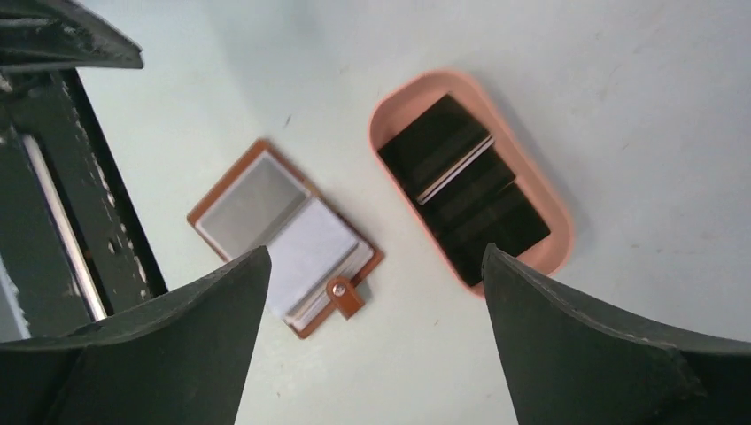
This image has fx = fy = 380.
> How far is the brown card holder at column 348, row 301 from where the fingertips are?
~7.2 in
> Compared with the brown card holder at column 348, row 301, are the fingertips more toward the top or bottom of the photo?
top
